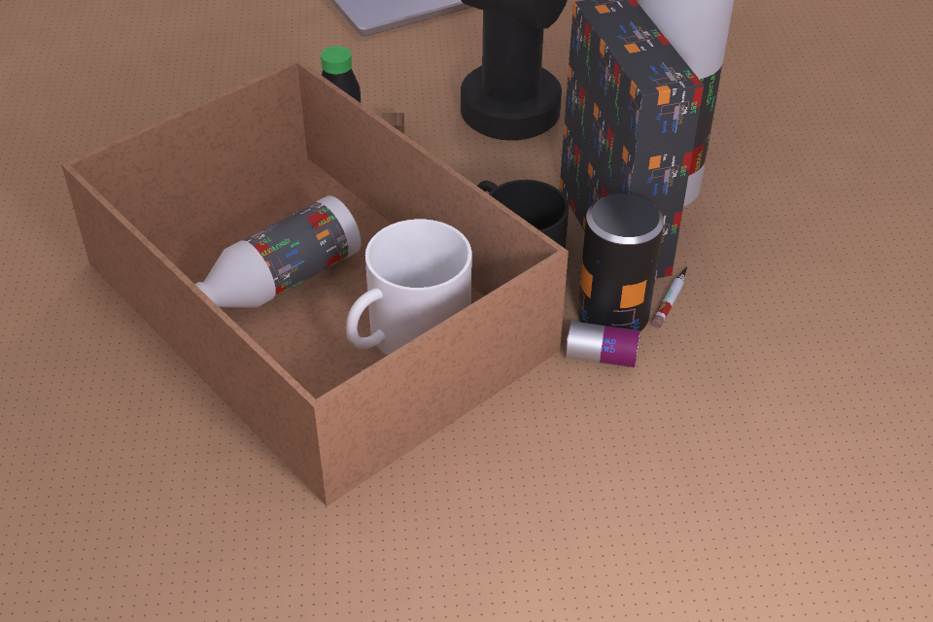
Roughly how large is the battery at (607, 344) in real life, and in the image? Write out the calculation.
Actual size ≈ 6.1 cm
Opposite edges: (567, 339), (637, 349)
Apparent size = √((637 − 567)² + (349 − 339)²) = 71 px
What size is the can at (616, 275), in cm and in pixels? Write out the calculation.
Actual size ≈ 11.9 cm
Opposite edges: (608, 326), (629, 194)
Apparent size = √((629 − 608)² + (326 − 194)²) = 134 px
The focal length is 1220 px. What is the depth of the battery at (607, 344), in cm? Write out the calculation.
Depth = focal length × actual size ÷ apparent size = 1220 × 6.1 ÷ 71 = 104.8 cm
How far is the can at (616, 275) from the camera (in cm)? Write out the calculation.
Depth = focal length × actual size ÷ apparent size = 1220 × 11.9 ÷ 134 = 108.3 cm
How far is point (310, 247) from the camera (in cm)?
111.4
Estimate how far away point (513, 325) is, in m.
1.014
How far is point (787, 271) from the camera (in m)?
1.170
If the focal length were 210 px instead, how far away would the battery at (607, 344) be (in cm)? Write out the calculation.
Depth = focal length × actual size ÷ apparent size = 210 × 6.1 ÷ 71 = 18.0 cm
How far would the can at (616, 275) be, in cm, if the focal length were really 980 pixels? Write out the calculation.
Depth = focal length × actual size ÷ apparent size = 980 × 11.9 ÷ 134 = 87.0 cm
